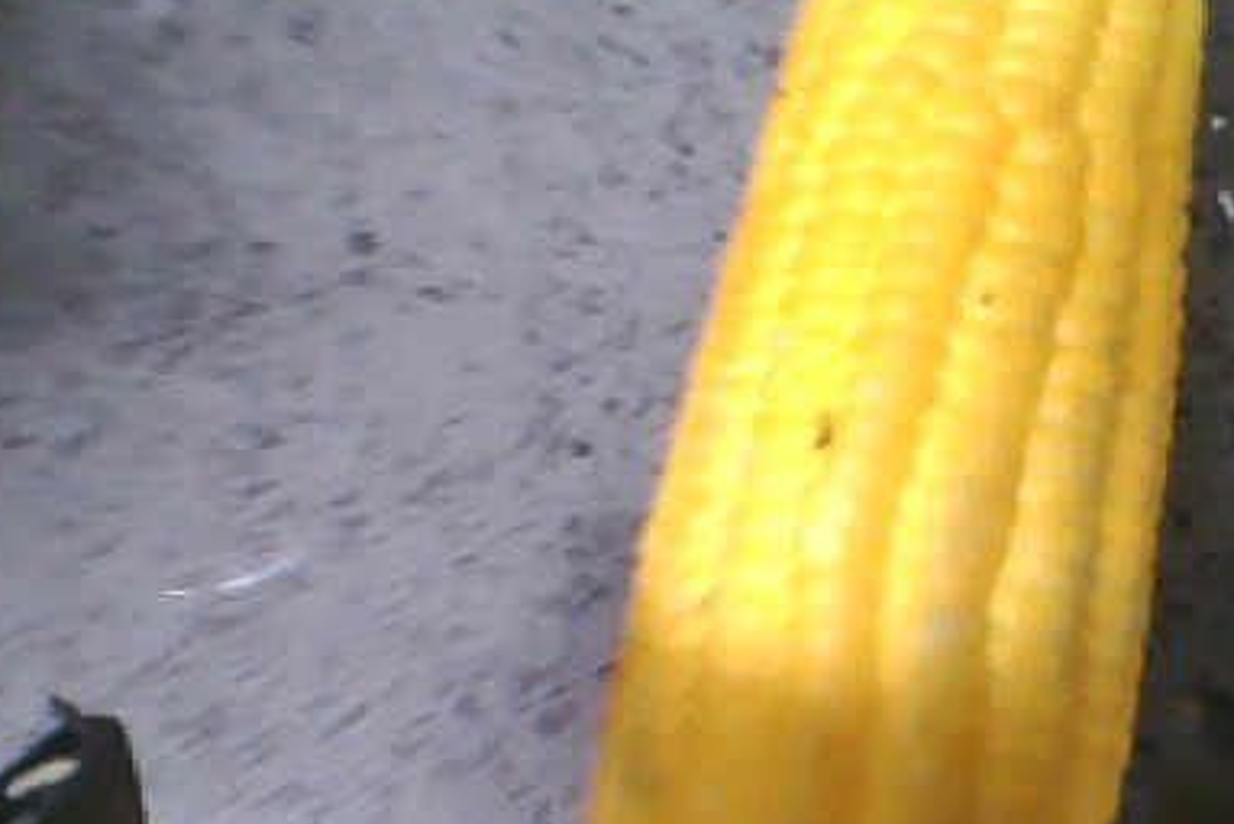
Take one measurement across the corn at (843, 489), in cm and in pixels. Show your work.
Physical size ≈ 4.7 cm
Opposite edges: (668, 453), (1152, 555)
Size in the image = sqrt((1152 - 668)^2 + (555 - 453)^2) = 495 px
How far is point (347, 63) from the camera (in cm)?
21.9
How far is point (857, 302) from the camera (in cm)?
14.8
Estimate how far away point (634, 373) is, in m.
0.200
